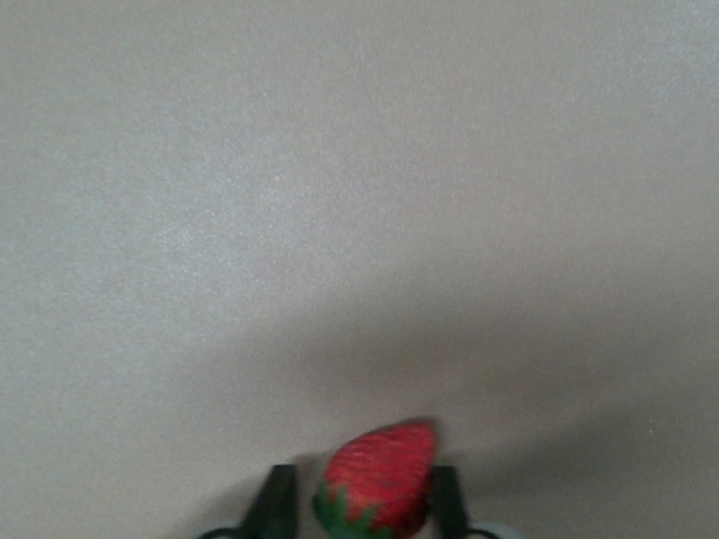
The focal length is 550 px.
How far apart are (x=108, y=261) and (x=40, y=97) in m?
0.05

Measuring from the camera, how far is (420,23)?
6.69 inches

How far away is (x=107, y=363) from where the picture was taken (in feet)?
0.55

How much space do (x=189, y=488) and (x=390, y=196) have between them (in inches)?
4.21

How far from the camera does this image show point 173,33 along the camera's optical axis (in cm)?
17.0

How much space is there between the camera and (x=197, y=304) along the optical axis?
16.7cm

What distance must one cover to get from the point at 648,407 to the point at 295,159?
0.443 feet

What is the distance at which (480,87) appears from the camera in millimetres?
169

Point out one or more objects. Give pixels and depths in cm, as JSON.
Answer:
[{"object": "strawberry", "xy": [380, 490], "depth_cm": 13.9}]

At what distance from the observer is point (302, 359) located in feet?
0.55

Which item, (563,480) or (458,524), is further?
(563,480)

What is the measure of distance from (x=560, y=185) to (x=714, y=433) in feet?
0.31

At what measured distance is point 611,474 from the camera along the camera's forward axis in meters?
0.17

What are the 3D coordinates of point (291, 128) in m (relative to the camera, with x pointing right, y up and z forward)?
(-0.020, 0.042, 0.169)

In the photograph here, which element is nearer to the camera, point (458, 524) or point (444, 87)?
point (458, 524)

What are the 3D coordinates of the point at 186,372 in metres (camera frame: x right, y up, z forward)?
(-0.051, -0.031, 0.166)

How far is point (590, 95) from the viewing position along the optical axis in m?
0.17

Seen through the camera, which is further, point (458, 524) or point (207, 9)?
point (207, 9)
